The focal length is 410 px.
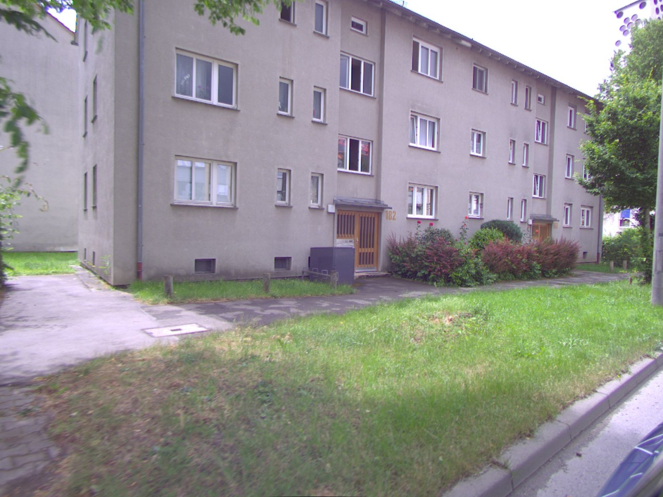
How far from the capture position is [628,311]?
7481mm

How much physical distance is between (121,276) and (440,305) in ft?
23.9

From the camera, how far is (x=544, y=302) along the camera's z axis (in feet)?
24.5

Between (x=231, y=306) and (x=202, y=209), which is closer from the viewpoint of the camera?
(x=231, y=306)

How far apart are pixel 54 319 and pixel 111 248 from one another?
390 centimetres

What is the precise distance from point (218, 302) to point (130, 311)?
5.47 ft

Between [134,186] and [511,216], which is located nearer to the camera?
[134,186]

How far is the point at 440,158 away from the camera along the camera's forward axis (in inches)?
640

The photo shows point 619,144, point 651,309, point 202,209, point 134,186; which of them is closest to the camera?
point 651,309

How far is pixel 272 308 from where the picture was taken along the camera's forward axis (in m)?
7.66

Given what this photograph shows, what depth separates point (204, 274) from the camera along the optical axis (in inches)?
425

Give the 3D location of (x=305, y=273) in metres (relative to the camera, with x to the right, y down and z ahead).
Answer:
(-0.83, 0.73, 12.68)

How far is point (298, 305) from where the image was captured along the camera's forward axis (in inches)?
313

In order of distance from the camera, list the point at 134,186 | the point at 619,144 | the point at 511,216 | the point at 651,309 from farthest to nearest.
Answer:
the point at 511,216
the point at 619,144
the point at 134,186
the point at 651,309

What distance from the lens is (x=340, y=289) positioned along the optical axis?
1033cm

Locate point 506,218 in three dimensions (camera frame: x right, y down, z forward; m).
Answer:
(6.95, -1.16, 16.64)

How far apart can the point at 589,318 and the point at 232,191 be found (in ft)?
28.4

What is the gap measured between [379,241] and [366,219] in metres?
0.98

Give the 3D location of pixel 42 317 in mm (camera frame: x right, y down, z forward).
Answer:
(-4401, 1011, 6109)

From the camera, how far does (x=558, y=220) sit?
22084 mm

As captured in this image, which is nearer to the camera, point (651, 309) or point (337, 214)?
point (651, 309)

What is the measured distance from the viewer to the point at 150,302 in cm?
762

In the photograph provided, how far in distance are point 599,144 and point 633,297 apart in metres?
5.44
